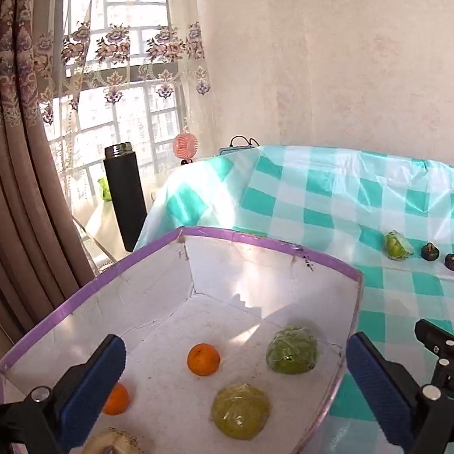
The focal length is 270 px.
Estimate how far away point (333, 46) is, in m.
0.76
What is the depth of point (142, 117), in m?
1.13
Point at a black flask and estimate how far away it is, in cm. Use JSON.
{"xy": [124, 197], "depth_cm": 46.7}
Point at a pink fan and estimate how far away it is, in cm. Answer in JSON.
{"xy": [185, 145], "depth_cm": 80.5}
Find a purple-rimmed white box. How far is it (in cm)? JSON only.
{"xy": [264, 247], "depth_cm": 31.5}
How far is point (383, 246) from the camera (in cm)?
47.2
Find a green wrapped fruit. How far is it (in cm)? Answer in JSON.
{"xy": [290, 350], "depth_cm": 27.8}
